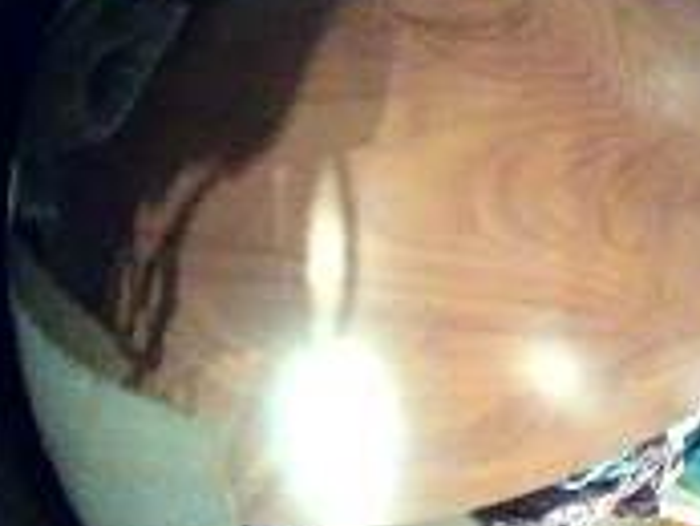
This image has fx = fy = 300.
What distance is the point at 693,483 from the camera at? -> around 12.3 in
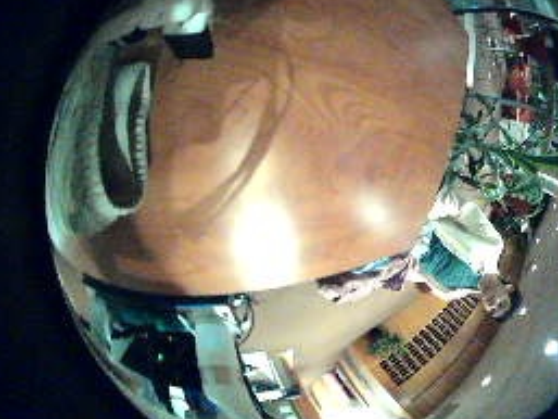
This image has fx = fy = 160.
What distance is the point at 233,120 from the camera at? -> around 5.8 in
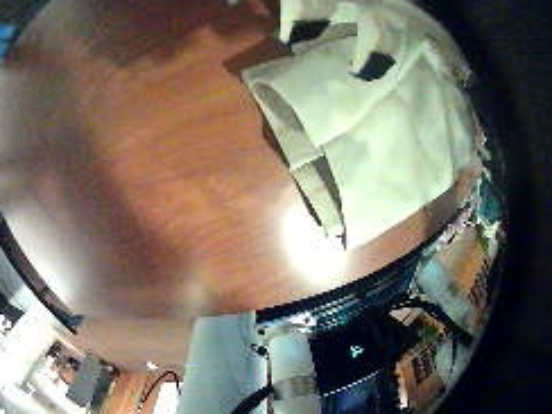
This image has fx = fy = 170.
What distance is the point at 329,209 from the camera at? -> around 6.5 in
